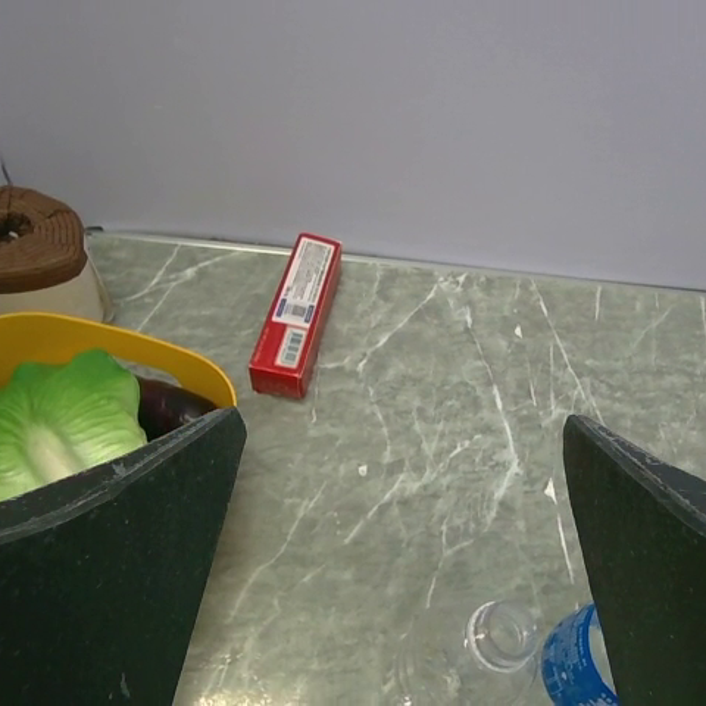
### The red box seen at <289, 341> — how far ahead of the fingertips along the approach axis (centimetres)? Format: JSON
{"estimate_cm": 27.1}

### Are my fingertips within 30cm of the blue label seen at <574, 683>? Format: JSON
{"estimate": true}

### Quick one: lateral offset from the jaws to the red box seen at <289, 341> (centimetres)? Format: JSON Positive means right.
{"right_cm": -12.3}

